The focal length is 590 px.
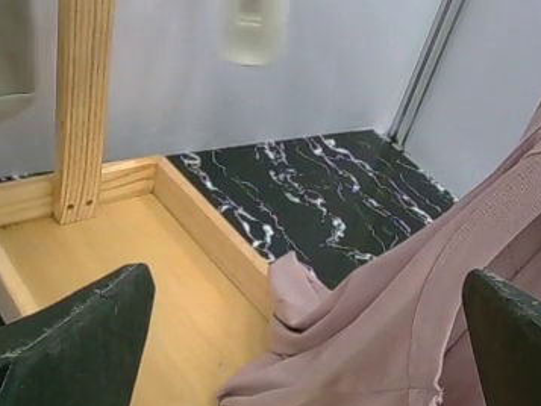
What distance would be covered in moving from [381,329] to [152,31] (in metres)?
0.490

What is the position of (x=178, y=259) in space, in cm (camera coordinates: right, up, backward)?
(-10.2, -6.3, -66.4)

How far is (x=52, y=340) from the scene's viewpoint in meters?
0.097

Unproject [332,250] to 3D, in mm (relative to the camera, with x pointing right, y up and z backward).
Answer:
(80, -61, -752)

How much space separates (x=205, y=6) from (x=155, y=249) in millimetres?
304

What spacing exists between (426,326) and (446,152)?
0.714 meters

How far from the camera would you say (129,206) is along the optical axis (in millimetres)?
714

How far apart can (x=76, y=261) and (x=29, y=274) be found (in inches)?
1.89

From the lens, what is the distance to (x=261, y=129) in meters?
0.921

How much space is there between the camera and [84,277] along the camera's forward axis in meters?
0.611

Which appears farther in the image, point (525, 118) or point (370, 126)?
point (370, 126)

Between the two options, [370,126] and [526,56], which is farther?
[370,126]

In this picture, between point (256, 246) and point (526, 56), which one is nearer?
point (256, 246)

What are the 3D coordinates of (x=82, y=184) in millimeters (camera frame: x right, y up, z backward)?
(-200, 20, -647)

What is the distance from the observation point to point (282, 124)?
93.9 cm

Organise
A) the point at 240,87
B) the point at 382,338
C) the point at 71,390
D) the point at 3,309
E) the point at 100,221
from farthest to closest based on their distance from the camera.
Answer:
1. the point at 240,87
2. the point at 100,221
3. the point at 3,309
4. the point at 382,338
5. the point at 71,390

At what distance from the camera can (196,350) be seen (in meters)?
0.569

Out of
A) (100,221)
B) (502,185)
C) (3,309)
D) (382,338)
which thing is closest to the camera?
(502,185)

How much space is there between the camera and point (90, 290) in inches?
4.95

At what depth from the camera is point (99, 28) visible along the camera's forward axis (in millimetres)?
549

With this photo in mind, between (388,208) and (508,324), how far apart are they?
0.760m

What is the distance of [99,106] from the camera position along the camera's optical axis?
603mm

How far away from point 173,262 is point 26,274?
147 mm
